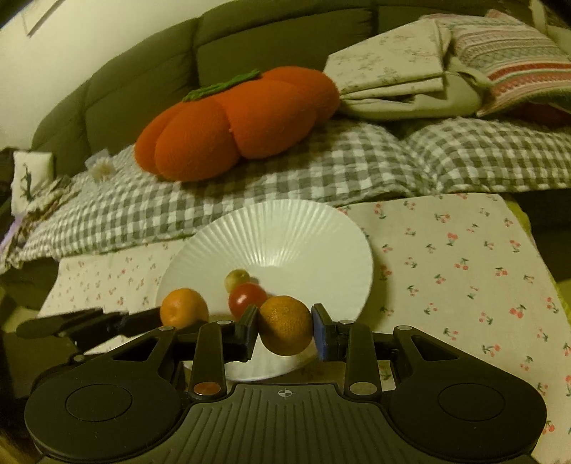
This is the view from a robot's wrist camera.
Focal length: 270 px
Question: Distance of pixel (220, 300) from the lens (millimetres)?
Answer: 267 millimetres or so.

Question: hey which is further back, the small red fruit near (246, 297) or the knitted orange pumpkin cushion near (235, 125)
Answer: That would be the knitted orange pumpkin cushion.

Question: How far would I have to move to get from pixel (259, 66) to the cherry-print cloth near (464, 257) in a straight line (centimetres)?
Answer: Around 75.4 centimetres.

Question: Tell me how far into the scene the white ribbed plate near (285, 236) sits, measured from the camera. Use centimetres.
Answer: Its depth is about 29.6 centimetres.

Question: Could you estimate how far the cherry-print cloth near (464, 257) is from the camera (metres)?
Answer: Around 0.229 metres.

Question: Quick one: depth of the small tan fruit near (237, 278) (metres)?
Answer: The depth is 0.261 metres.

